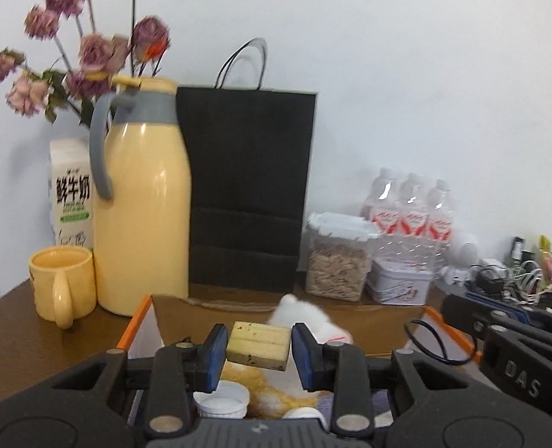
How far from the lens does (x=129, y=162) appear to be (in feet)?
1.135

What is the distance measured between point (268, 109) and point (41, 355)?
0.457 meters

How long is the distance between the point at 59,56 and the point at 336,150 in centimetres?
65.4

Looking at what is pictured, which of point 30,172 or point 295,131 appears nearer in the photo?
point 295,131

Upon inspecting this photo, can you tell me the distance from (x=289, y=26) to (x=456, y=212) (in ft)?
1.702

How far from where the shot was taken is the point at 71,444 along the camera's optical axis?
41mm

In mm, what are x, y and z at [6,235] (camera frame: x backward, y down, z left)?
(-611, 11, 698)

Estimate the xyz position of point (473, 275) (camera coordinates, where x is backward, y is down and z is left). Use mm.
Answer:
(-614, 106, -445)

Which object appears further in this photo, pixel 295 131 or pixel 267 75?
pixel 267 75

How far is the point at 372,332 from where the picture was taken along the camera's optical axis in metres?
0.348

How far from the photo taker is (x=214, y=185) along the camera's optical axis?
1.651ft

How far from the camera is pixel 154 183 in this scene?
363 millimetres

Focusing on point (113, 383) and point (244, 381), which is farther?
point (244, 381)

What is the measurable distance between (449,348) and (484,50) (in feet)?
2.203

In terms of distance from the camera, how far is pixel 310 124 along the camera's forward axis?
0.469 meters

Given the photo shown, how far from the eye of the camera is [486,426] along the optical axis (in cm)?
4.7

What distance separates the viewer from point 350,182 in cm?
61.1
